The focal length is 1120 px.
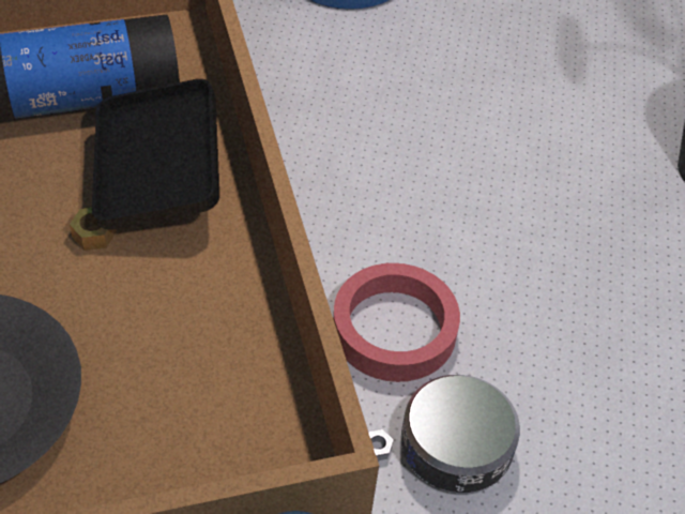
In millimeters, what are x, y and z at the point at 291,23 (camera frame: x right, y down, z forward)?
(-52, -240, 1145)

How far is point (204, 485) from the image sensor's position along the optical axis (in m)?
0.724

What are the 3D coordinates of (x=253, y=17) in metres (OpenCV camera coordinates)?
(-0.092, -0.246, 1.147)

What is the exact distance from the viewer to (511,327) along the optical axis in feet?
2.993

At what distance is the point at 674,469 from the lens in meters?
0.836

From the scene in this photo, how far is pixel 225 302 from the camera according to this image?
90.9cm

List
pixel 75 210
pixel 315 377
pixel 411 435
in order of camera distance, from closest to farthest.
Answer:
pixel 411 435, pixel 315 377, pixel 75 210

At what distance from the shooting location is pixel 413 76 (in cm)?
110.2

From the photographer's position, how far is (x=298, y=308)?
2.894 ft

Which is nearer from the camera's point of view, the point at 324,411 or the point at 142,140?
the point at 324,411

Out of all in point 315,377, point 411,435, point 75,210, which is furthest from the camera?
point 75,210

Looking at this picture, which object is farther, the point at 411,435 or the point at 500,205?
the point at 500,205

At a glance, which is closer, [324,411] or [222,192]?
[324,411]

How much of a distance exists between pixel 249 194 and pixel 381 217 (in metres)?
0.118

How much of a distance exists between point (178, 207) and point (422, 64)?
0.331 metres

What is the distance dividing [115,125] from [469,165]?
1.058 ft

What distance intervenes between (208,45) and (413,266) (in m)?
0.349

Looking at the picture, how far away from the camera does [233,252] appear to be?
943 mm

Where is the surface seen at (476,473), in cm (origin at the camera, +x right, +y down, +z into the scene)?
(9.5, 15.3, 78.9)

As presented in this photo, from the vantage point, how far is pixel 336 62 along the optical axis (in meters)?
1.109

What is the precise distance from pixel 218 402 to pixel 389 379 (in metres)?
0.133

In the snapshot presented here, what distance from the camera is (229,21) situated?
40.30 inches

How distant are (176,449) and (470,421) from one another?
8.53 inches
